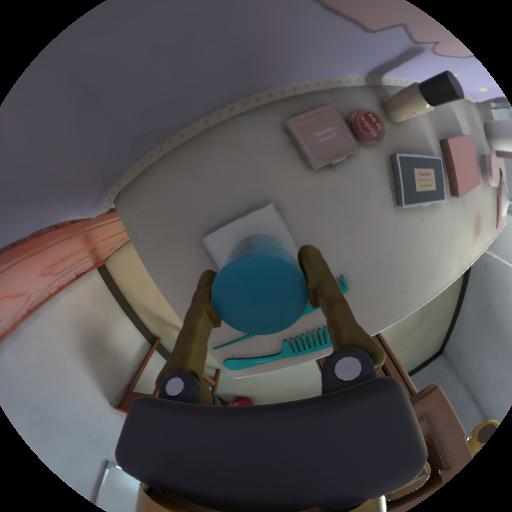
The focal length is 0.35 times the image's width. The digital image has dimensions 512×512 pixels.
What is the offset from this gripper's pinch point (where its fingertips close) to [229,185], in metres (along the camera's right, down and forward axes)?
(-0.029, -0.084, 0.031)

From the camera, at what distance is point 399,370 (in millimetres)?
304

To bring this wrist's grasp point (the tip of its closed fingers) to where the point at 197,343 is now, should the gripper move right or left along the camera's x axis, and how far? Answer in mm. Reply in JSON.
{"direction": "left", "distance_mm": 34}

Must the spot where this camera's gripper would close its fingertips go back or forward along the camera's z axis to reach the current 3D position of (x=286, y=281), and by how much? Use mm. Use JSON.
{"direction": "back", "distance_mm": 35}

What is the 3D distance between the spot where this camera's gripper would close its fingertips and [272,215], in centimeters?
6.6

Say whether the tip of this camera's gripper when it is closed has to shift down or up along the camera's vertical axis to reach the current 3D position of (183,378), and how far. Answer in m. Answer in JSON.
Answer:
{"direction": "down", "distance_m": 0.035}

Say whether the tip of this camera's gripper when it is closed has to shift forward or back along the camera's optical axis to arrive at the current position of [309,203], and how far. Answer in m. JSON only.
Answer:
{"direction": "forward", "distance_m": 0.035}

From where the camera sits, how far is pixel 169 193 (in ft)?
0.555

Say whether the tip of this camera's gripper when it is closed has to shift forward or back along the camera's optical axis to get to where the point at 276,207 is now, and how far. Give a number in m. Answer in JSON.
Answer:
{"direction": "forward", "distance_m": 0.035}

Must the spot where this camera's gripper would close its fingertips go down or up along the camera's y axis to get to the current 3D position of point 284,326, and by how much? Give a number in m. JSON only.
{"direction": "down", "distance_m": 0.032}

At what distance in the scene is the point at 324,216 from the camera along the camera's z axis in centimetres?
17.4

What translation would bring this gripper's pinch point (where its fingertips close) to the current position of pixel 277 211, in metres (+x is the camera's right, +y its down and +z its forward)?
(0.018, -0.058, 0.037)

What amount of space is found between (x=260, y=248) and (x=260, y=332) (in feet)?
0.189

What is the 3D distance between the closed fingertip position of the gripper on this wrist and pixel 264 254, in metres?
0.043

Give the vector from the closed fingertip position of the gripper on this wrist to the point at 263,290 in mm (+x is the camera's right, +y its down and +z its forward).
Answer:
(1, 5, -33)

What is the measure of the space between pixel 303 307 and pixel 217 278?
5.5 centimetres

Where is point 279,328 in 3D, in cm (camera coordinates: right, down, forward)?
(1.6, 4.9, 11.3)

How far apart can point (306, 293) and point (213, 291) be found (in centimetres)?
5.6

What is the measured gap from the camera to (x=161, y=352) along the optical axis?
1269 mm

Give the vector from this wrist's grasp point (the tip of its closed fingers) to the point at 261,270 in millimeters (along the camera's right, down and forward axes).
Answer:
(0, -7, -37)
